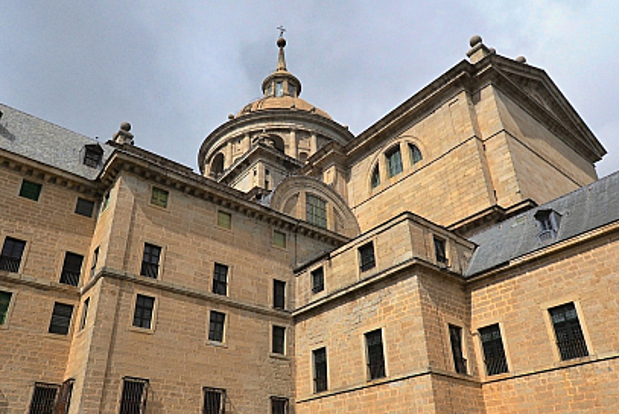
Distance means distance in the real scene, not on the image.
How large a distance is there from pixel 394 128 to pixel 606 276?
2053cm

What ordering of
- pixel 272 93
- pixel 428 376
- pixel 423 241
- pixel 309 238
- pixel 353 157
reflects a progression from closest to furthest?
pixel 428 376
pixel 423 241
pixel 309 238
pixel 353 157
pixel 272 93

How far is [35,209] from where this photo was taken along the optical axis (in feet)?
70.2

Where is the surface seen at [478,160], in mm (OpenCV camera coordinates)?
(10070, -2732, 28731)

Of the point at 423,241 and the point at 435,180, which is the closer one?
the point at 423,241

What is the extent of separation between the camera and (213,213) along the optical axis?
24.0m

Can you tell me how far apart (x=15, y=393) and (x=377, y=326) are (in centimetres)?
1448

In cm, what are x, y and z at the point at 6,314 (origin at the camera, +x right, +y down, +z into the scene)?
(-1223, 434, 1873)

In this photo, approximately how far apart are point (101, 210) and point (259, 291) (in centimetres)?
870

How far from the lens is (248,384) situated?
21170 millimetres

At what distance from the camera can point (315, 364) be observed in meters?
22.5

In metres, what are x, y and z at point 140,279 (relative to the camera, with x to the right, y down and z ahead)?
(-7.22, 3.10, 20.01)

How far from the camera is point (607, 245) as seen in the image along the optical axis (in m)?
17.1

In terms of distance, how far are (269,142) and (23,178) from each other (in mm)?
27698

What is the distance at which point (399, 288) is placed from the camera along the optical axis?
19.6 metres

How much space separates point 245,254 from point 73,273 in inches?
317

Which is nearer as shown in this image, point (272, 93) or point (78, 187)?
point (78, 187)

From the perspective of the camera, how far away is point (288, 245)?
2642 cm

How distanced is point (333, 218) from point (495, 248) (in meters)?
11.2

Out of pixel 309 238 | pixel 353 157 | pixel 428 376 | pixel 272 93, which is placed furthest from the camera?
pixel 272 93

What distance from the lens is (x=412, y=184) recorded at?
1283 inches

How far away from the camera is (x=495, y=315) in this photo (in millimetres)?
19359

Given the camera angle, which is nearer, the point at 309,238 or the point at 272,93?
the point at 309,238
